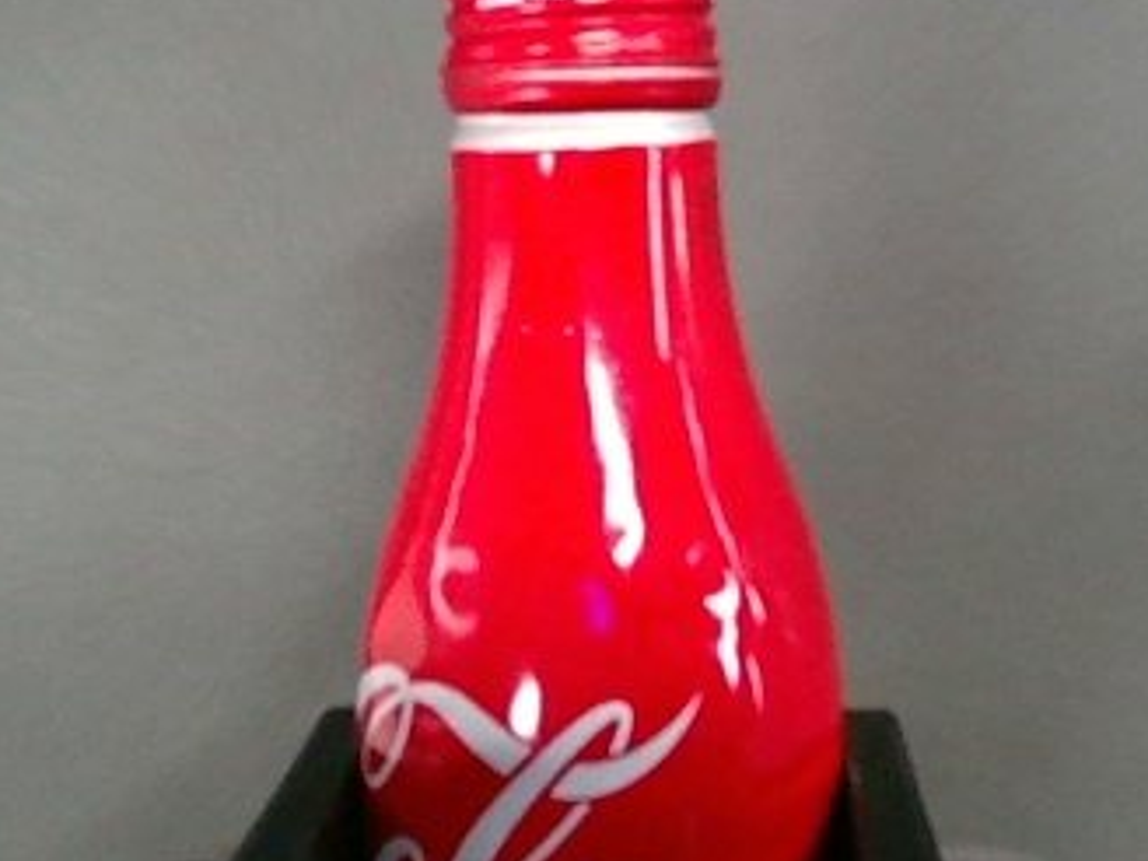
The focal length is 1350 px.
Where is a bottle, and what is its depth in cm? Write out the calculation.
Pixel: (603, 659)
Endpoints: (391, 535), (808, 529)
Span in the image = sqrt((808 - 391)**2 + (535 - 529)**2) = 417 px
True span ~ 4.2 cm
Distance from the camera = focal length * true span / span in the image = 1350 * 4.2 / 417 = 13.6 cm
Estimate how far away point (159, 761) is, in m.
0.240
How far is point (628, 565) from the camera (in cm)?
12.5
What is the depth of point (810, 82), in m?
0.233
